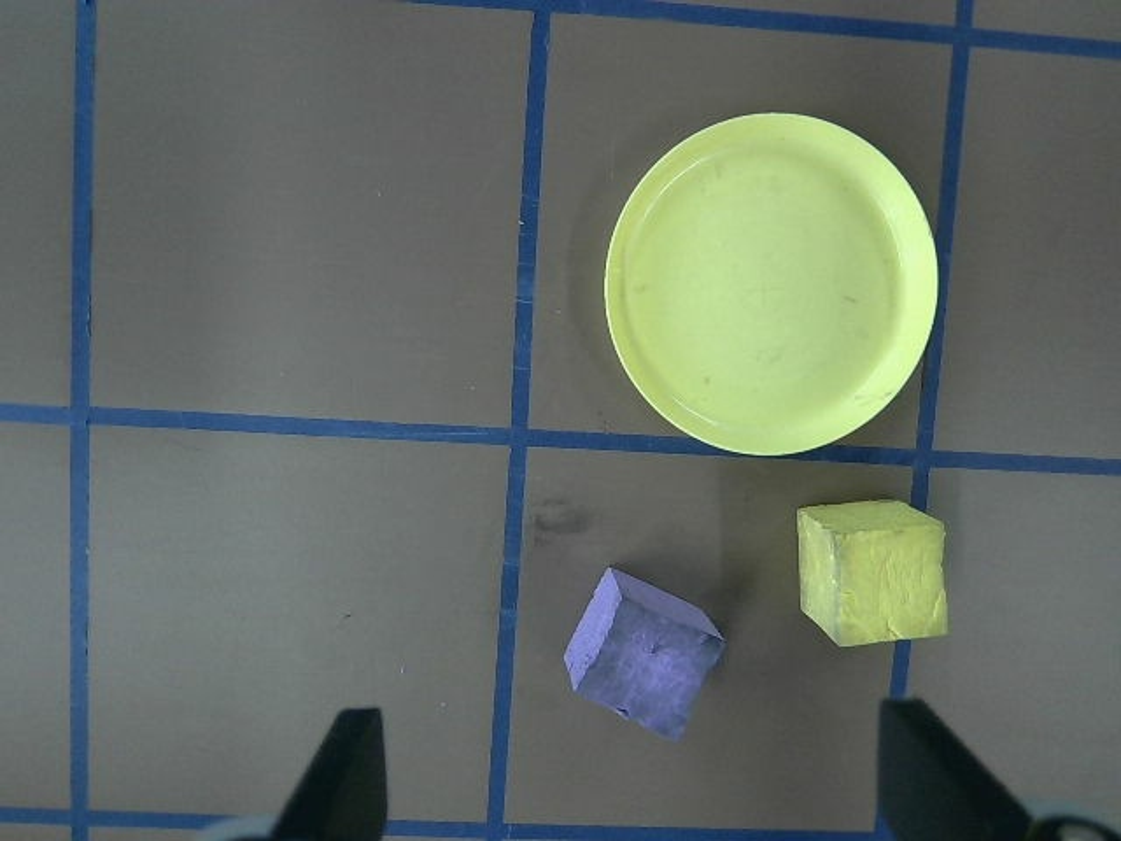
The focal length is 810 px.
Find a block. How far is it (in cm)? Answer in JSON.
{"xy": [643, 649], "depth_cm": 42.1}
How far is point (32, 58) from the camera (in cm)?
43.0
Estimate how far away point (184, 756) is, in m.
0.476
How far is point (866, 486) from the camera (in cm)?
47.8
